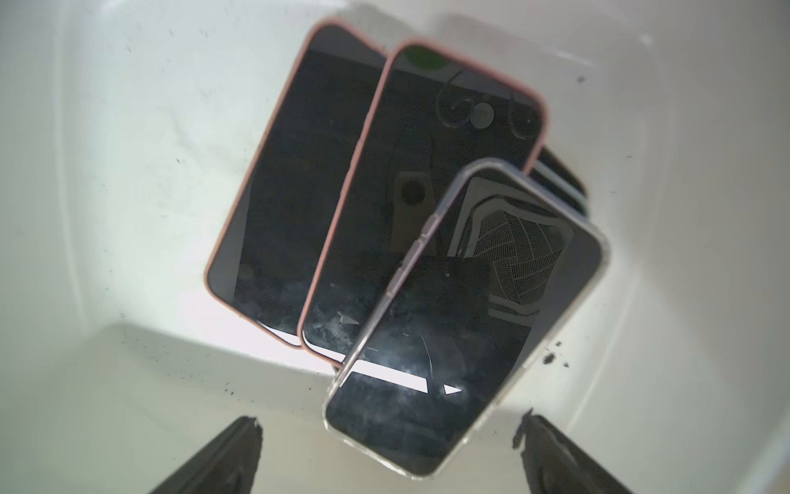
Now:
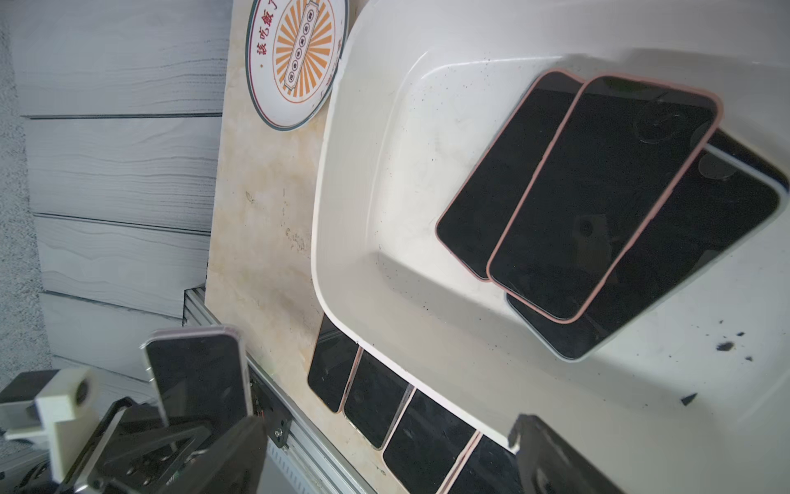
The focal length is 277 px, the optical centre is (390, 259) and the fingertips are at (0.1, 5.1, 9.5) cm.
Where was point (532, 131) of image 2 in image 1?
[319, 121]
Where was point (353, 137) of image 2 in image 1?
out of view
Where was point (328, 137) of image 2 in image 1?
out of view
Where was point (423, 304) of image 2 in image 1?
[224, 386]
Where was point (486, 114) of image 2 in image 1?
[251, 87]
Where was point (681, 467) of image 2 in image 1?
out of view
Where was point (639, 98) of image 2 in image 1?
[435, 78]
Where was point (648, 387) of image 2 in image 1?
[495, 414]
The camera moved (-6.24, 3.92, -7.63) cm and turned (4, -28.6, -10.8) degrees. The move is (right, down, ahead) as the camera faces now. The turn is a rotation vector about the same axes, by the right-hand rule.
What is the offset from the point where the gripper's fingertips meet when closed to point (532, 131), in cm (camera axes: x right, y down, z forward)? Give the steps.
Match in image 1: (319, 121)
Lens distortion: small
With the camera's turn undone = (319, 121) rotated by (-4, 28.6, 10.8) degrees = (485, 144)
Shift in x = 485 - 532 = -47 px
Pixels from centre = 485 - 390 = 95 px
Depth = (focal length · move right - pixels from centre · move ahead) / shift = (277 · (-6.24) - 95 · (-7.63)) / (-47) = (-1728.48 - (-724.85)) / (-47) = -1003.63 / (-47) = 21.4 cm
Right of the camera ≈ 11.0 cm
Down from the camera ≈ -9.3 cm
Offset = (right, down, depth) - fingertips = (11.0, -9.3, 21.4) - (0.1, 5.1, 9.5) = (10.9, -14.4, 11.9) cm
If I closed now, would that point be between the fingertips? no
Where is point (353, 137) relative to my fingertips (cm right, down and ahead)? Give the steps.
Match in image 1: out of view, so can't triangulate
Depth ≈ 26.1 cm
Right of the camera ≈ -3.5 cm
Down from the camera ≈ -10.8 cm
Offset = (right, down, depth) - fingertips = (-3.5, -10.8, 26.1) - (0.1, 5.1, 9.5) = (-3.6, -15.9, 16.6) cm
If I closed now, would that point be between the fingertips? no
